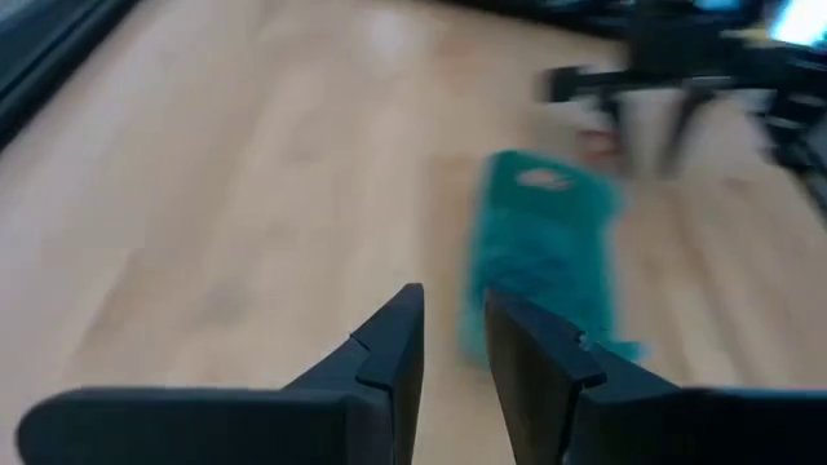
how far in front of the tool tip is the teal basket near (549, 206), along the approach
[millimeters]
about 238 millimeters

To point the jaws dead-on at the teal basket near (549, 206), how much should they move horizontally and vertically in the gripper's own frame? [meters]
right 0.099 meters, down 0.039 meters

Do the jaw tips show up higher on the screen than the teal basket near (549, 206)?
no

